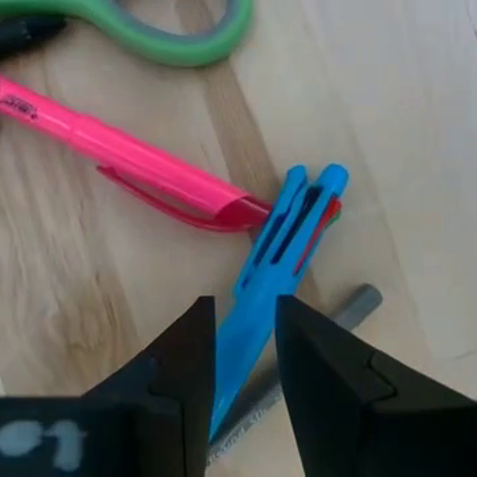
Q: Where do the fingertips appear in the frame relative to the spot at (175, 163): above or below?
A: below
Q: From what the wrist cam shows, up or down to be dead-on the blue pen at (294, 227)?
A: up
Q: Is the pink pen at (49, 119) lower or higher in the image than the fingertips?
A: higher
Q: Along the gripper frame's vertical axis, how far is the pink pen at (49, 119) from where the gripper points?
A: 0.046 m up
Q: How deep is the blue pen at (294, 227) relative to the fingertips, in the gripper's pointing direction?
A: 0.025 m
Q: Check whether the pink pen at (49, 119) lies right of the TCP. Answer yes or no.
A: no
